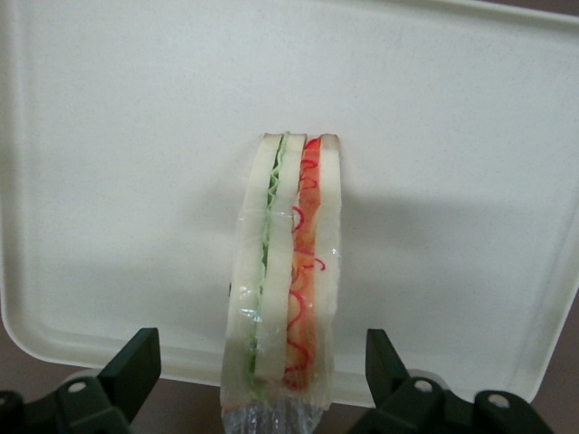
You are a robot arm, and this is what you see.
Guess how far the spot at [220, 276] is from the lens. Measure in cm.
23.9 centimeters
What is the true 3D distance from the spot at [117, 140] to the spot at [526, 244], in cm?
27.0 centimeters
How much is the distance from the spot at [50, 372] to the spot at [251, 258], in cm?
22.3 centimeters
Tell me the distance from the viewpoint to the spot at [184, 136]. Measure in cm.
21.6 centimeters
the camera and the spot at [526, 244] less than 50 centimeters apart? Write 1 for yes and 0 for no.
1
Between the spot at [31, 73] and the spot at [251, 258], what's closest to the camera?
the spot at [251, 258]
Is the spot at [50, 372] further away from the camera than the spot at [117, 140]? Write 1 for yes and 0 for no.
1
